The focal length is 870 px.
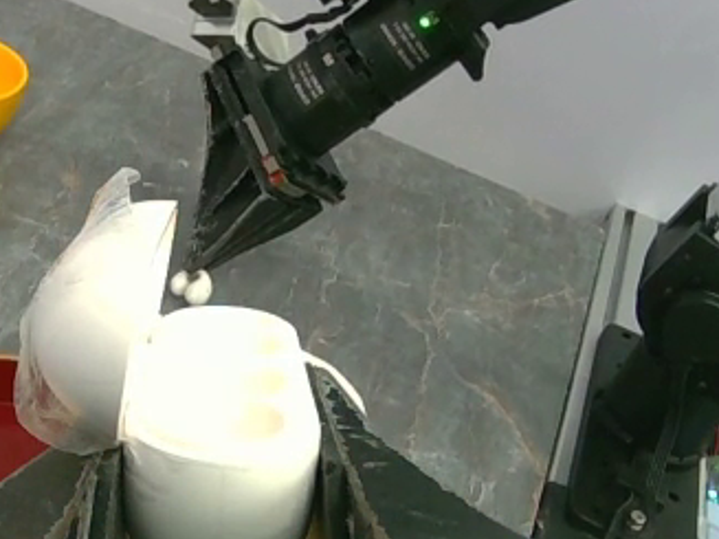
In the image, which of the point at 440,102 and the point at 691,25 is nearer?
the point at 691,25

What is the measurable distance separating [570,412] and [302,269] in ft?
0.642

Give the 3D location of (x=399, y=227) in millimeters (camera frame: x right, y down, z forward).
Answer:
(29, -32, 679)

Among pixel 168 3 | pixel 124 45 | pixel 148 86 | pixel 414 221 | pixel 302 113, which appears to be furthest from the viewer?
pixel 168 3

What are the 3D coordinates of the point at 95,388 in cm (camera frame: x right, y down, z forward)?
(-3.1, 1.4, 9.8)

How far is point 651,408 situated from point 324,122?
0.813ft

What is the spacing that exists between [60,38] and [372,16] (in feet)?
1.387

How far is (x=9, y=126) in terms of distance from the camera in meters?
0.625

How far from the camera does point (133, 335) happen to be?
0.098 meters

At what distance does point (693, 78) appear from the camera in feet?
2.442

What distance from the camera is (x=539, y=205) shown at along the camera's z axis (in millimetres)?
777

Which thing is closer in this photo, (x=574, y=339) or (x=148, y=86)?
(x=574, y=339)

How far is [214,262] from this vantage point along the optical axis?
52.1 centimetres

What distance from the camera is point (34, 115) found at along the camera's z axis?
0.648 metres

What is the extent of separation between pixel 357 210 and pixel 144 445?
0.590 meters

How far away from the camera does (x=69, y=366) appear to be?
97mm

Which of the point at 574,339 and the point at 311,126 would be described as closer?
the point at 311,126

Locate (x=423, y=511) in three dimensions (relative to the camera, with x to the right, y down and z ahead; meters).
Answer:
(0.006, 0.025, 0.090)

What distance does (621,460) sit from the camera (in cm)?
52.4

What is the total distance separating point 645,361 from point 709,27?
13.28 inches

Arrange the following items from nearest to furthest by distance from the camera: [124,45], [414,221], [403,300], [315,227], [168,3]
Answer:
[403,300], [315,227], [414,221], [124,45], [168,3]

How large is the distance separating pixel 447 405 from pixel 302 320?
10.4 cm

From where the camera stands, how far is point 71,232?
54.8 centimetres
